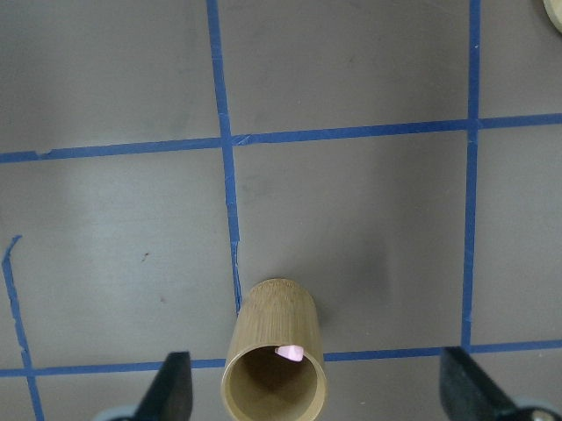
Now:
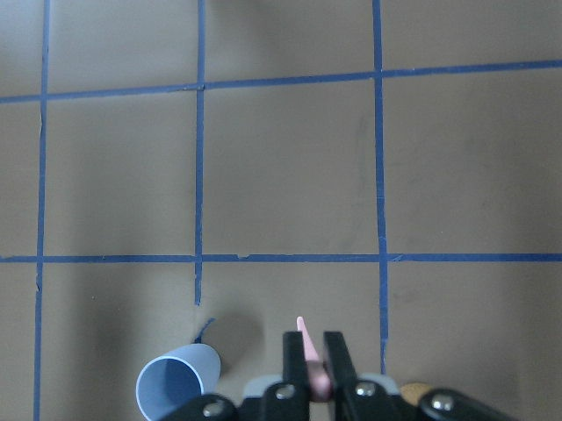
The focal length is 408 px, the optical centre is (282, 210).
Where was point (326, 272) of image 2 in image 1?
[155, 165]
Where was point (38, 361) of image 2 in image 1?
out of view
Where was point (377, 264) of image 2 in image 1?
[219, 150]
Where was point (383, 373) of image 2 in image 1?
[236, 281]
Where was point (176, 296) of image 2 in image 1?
out of view
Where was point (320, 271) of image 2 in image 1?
[147, 165]
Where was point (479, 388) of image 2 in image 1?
[346, 286]
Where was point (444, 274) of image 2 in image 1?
[303, 157]
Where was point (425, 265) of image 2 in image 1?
[279, 147]
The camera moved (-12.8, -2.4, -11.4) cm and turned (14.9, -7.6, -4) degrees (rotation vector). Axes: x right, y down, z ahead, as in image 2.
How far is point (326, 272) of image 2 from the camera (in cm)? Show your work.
Match in image 1: (155, 165)
Lens distortion: small
Corrected for the turn = (155, 165) rotated by (-14.9, 7.6, 4) degrees = (212, 265)
Shift in x = 212 - 326 = -114 px
Pixels from centre = 212 - 282 = -70 px
Depth = (focal length · move right - pixels from centre · move ahead) / shift = (408 · (-12.8) - (-70) · (-11.4)) / (-114) = (-5222.4 - 798) / (-114) = -6020.4 / (-114) = 52.8 cm
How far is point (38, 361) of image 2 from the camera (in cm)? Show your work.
Match in image 1: out of view, so can't triangulate
Estimated depth ≈ 58.5 cm
